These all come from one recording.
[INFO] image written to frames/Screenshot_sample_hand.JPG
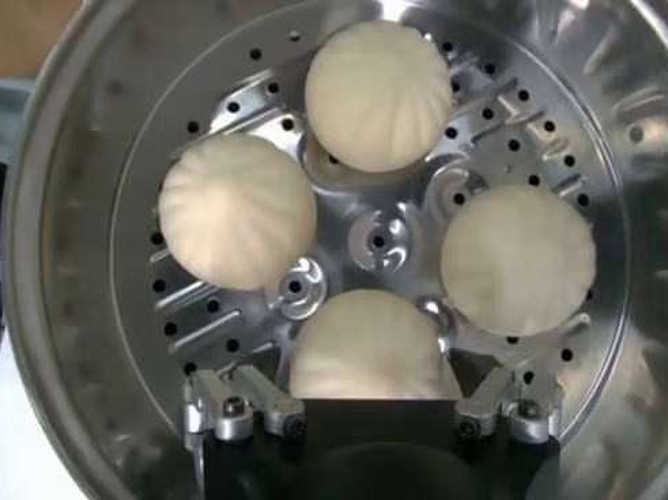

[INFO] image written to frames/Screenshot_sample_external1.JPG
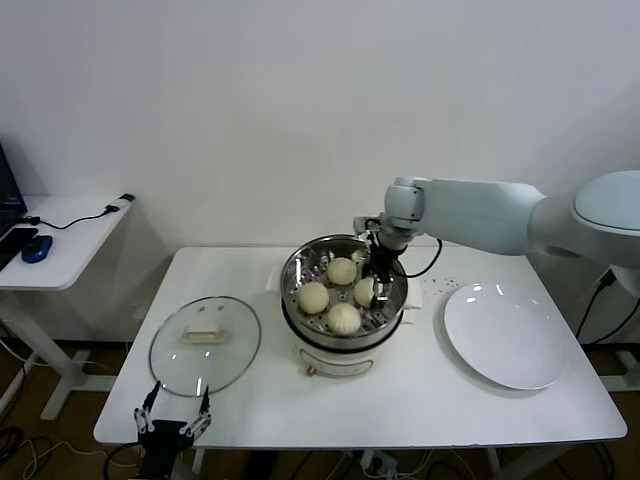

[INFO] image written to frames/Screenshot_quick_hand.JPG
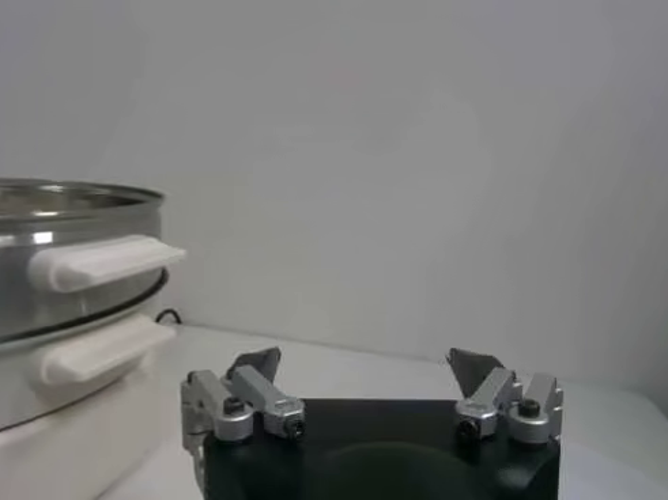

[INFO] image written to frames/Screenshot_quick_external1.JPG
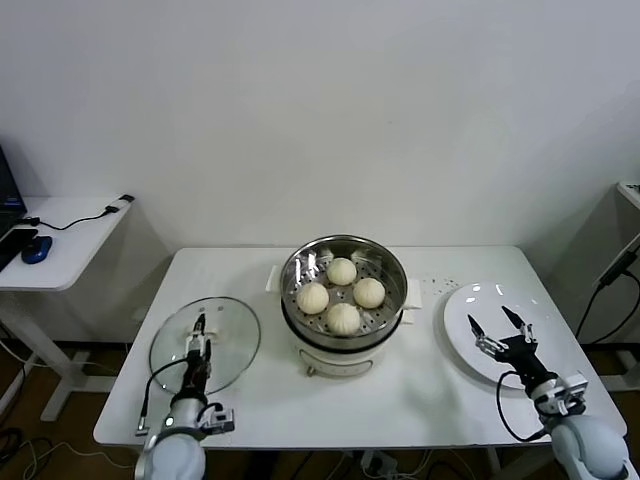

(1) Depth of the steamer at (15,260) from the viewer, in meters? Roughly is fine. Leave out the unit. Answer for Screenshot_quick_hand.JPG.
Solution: 0.25
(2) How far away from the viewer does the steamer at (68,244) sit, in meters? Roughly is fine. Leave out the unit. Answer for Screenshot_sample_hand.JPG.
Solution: 0.20
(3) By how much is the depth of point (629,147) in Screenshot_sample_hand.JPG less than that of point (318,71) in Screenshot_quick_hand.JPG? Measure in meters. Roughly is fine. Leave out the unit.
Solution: 0.36
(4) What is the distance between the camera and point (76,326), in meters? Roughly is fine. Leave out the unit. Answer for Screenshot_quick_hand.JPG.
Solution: 0.28
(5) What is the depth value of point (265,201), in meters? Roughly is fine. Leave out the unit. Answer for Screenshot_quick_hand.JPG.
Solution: 0.62
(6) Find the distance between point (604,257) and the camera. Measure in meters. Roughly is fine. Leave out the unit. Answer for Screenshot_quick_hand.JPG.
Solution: 0.51
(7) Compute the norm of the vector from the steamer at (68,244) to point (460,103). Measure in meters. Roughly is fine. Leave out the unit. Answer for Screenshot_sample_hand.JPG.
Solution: 0.21
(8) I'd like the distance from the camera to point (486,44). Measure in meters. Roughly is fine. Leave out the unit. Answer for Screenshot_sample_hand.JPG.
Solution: 0.25
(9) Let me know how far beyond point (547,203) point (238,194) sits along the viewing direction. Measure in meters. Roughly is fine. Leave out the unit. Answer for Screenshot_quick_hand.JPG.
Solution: 0.12
